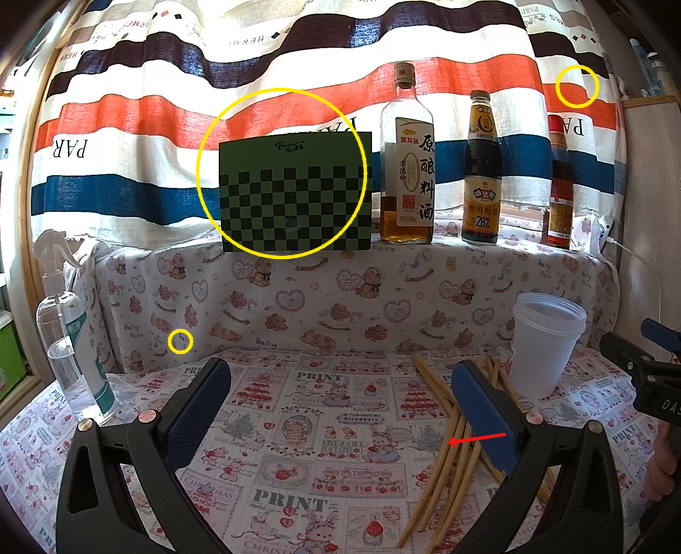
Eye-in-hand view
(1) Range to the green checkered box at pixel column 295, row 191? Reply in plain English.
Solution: About 265 mm.
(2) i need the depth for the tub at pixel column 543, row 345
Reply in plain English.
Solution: 203 mm or so.
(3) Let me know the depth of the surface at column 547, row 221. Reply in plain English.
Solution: About 349 mm from the camera.
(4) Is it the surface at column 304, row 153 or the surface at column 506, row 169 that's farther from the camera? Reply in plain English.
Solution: The surface at column 506, row 169 lies farther out.
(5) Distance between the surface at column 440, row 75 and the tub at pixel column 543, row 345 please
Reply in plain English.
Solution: Close to 384 mm.
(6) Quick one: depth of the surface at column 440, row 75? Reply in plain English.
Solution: Around 273 mm.
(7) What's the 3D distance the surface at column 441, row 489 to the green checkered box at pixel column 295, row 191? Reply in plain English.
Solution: Straight line: 306 mm.
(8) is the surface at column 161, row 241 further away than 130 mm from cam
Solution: yes
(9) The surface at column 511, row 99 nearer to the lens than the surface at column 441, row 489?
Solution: no
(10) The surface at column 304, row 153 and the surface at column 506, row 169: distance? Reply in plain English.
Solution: Just about 297 mm.
